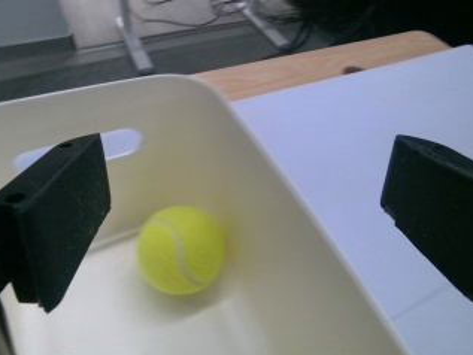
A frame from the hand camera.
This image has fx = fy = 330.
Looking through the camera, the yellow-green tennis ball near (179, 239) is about 23.4 cm away.
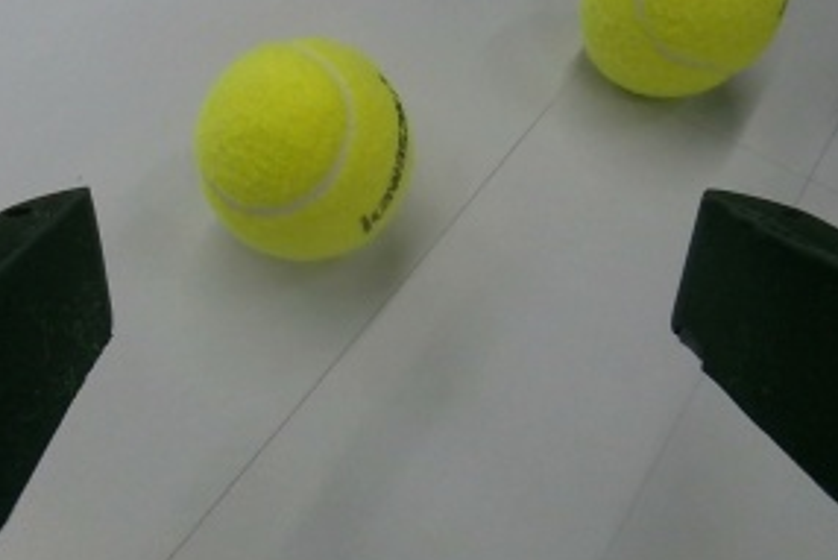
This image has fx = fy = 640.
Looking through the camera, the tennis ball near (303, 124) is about 16.5 cm away.
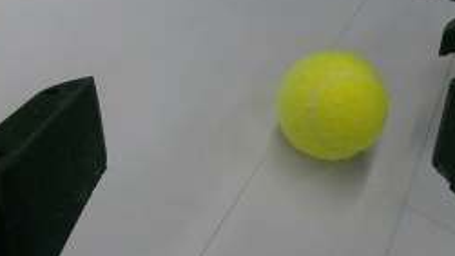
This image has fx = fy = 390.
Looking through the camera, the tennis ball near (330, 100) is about 21.5 cm away.
